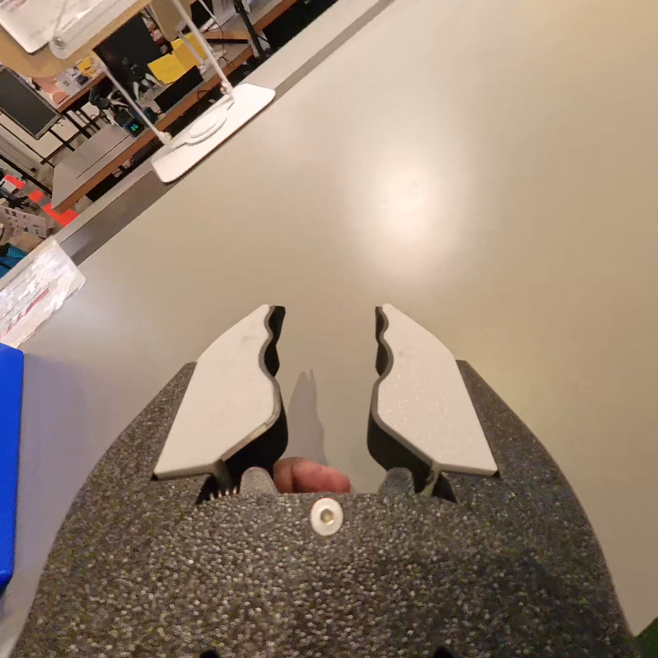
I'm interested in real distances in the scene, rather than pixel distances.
The spot at [7, 235] and the spot at [397, 22] are 6.0 m apart.
The distance from the camera to the spot at [152, 74] is 1.6 m.
The depth of the spot at [98, 115] is 3.9 m.
From where the picture was taken, the spot at [397, 22] is about 0.4 m away.
Measured from the camera, the spot at [82, 64] is 2.8 m away.
The direct distance between the spot at [98, 115] and the spot at [156, 434] works out to 5.9 m.
The segment joining the spot at [82, 64] and the spot at [163, 241] has a length of 4.2 m.
Between the spot at [7, 235] and the spot at [156, 434], the one that comes first in depth is the spot at [156, 434].
